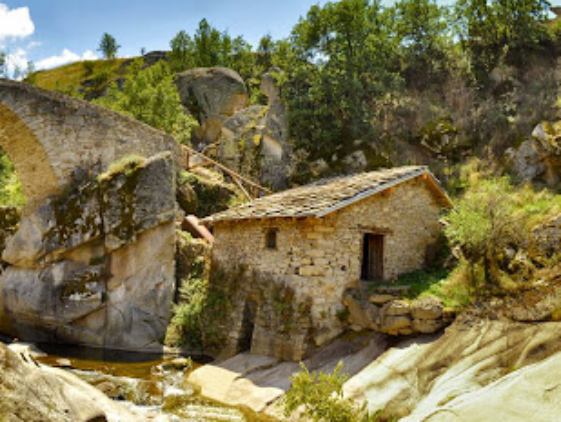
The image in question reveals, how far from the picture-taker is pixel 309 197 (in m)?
13.3

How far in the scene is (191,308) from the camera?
1510cm

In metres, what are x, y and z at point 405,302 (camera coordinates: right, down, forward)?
(2.21, 1.65, 10.91)

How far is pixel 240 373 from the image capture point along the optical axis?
11.8m

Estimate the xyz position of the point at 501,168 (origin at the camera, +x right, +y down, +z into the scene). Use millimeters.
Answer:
(6738, -1359, 18931)

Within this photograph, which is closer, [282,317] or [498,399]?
[498,399]

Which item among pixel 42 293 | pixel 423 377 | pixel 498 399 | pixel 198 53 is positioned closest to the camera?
pixel 498 399

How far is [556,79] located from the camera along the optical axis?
21412 mm

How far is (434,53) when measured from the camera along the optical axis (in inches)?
955

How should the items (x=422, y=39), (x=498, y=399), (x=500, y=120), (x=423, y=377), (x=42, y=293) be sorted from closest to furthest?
(x=498, y=399)
(x=423, y=377)
(x=42, y=293)
(x=500, y=120)
(x=422, y=39)

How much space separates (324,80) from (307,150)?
2705 mm

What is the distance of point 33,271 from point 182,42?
109 feet

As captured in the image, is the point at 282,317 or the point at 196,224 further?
the point at 196,224

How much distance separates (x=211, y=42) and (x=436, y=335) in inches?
1502

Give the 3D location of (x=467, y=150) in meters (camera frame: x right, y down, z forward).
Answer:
(6.26, -2.11, 20.64)

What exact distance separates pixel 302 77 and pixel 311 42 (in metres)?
1.59

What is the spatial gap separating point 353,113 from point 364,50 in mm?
2650

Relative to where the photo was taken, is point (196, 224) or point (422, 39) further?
point (422, 39)

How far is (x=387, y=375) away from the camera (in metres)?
9.79

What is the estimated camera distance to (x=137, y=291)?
1554 centimetres

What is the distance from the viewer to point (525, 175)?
1808cm

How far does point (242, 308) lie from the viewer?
44.5ft

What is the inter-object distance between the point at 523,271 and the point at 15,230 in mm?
15114
